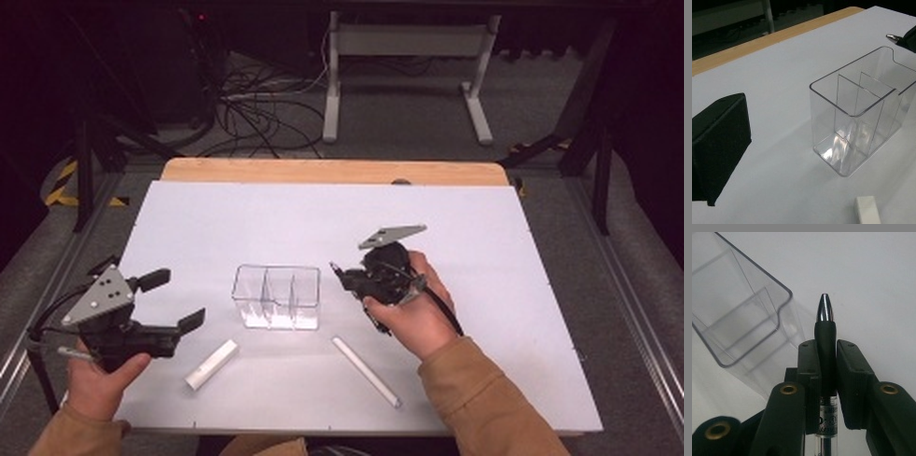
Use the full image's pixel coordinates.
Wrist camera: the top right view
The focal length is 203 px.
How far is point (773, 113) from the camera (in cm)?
31.3
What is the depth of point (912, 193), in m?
0.221
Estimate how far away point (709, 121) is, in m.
0.070
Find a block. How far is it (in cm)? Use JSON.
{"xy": [866, 210], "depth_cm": 19.0}
